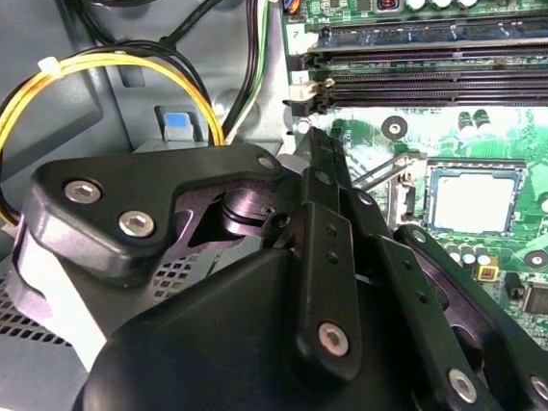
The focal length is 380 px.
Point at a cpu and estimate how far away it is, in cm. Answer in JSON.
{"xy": [473, 201], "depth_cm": 18.2}
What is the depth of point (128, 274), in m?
0.068
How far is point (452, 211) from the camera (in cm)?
18.8
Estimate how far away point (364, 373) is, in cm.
6.8
